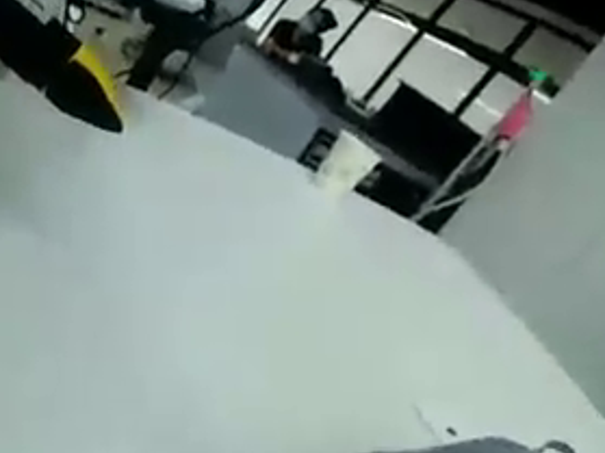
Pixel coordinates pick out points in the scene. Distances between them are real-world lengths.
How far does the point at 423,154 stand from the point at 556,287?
1713 millimetres

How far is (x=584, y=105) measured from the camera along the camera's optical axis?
7.476 feet

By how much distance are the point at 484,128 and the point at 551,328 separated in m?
1.894

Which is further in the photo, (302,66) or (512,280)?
(302,66)

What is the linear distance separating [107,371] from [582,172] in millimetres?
2673

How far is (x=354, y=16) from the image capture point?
16.753 feet

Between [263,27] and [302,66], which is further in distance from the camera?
[263,27]

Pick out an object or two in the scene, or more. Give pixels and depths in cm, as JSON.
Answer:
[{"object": "table", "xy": [18, 384], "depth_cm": 14.2}]

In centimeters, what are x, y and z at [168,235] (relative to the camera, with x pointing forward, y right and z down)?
(30.3, -9.1, 0.4)

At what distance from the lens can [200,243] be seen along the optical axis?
1.053ft

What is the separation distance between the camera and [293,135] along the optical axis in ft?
7.290

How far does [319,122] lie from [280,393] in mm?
1993

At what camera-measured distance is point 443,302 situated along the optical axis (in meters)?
0.582

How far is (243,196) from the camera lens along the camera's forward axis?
45.1 cm

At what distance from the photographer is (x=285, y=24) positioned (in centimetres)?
304.6

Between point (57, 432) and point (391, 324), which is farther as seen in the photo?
point (391, 324)

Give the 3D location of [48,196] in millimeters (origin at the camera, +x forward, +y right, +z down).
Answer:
(252, -156, -24)

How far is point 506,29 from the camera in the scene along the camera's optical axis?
3.587m
